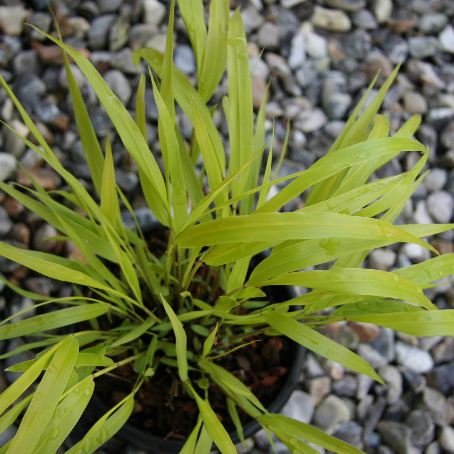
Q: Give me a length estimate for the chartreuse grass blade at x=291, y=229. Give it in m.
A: 0.131m
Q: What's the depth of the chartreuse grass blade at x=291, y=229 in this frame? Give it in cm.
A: 28.5cm
